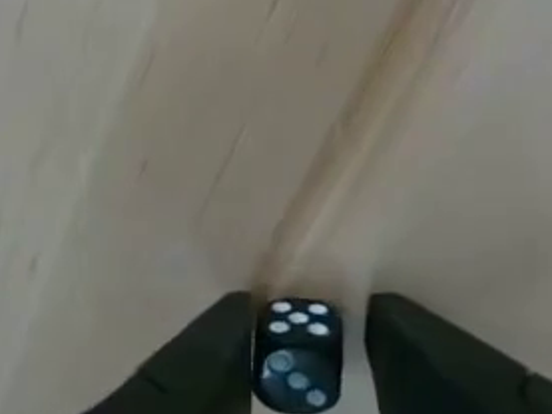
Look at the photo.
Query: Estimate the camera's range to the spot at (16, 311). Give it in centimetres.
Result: 11.4 centimetres
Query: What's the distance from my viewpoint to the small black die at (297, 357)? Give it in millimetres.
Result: 100 millimetres
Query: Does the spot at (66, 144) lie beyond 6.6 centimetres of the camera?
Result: Yes
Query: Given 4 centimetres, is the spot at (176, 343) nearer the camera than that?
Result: No
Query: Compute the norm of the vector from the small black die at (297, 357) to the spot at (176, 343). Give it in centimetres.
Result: 2.5 centimetres
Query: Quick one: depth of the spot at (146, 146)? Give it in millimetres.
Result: 101 millimetres
